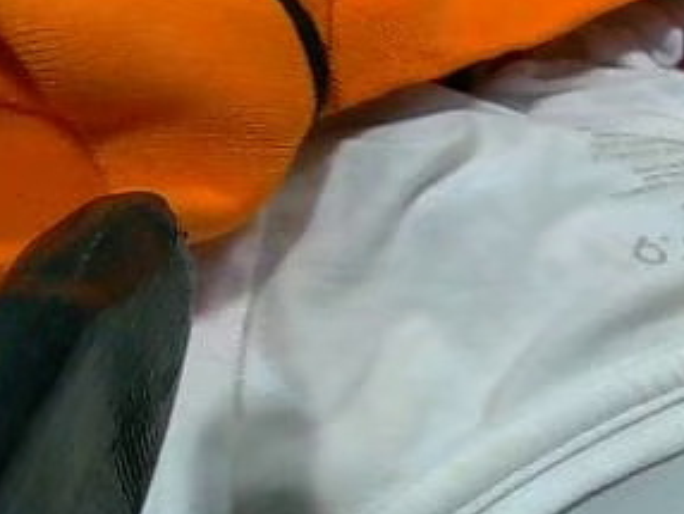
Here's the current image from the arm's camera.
Q: Please give distance of the surface at (166,395) from the surface at (651,369).
Options: 0.150 m | 0.292 m | 0.077 m
A: 0.077 m
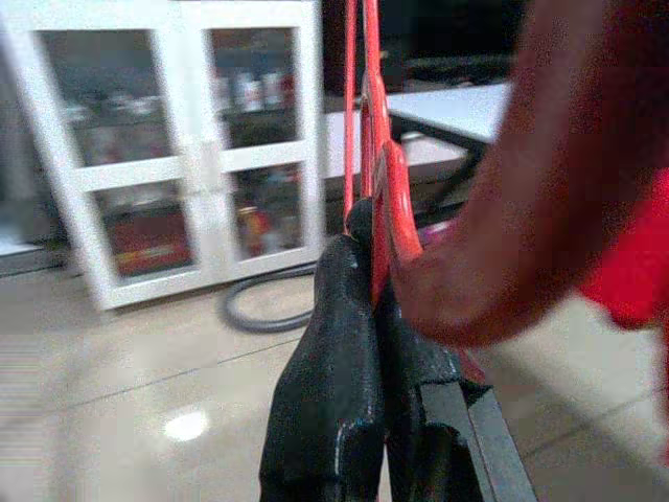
Q: Please give distance of the surface at (227,151) from the surface at (295,129).
Options: 0.385 m | 0.183 m | 0.809 m
A: 0.183 m
